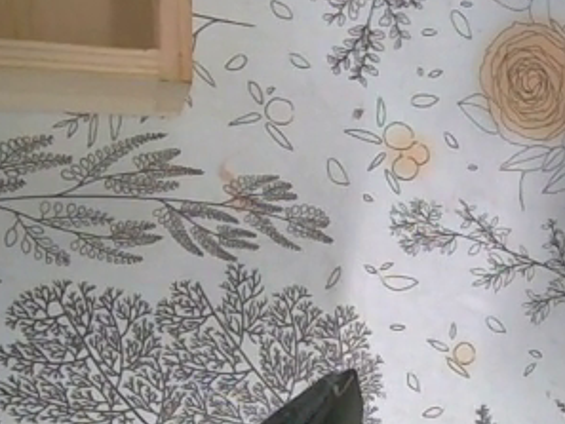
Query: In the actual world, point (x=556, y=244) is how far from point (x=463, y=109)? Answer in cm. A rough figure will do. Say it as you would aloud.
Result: five centimetres
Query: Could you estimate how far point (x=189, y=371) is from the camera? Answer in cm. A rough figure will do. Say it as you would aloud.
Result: twenty-four centimetres
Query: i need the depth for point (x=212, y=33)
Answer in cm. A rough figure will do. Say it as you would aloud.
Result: twenty-five centimetres
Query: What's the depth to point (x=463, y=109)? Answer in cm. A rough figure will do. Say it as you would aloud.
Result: twenty-six centimetres
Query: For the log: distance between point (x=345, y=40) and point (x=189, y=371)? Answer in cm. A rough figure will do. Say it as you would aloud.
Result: eleven centimetres
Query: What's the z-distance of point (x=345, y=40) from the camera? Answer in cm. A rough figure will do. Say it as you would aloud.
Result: twenty-five centimetres
